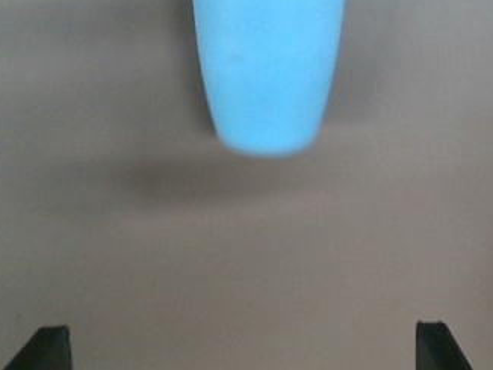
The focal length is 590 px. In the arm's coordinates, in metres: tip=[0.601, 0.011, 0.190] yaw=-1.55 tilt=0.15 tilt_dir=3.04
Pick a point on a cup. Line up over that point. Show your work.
Cup: pixel (269, 43)
Spot straight below the gripper: (266, 146)
Gap right in the picture ≈ 0.005 m
Gap up in the picture ≈ 0.066 m
Picture right, in the arm's axes = (cos(yaw), sin(yaw)) = (cos(-1.55), sin(-1.55)) = (0.021, -1.000)
Picture up, in the arm's axes = (-sin(yaw), cos(yaw)) = (1.000, 0.021)
Move = gap right · picture right + gap up · picture up = 0.005 · (0.021, -1.000) + 0.066 · (1.000, 0.021) = (0.066, -0.004) m
New position = tip + move = (0.601, 0.011) + (0.066, -0.004) = (0.667, 0.007) m
Length of the move = √(0.066² + (-0.004)²) = 0.066 m
Lined up already (within 0.02 m)? 0.066 ≥ 0.02, so no
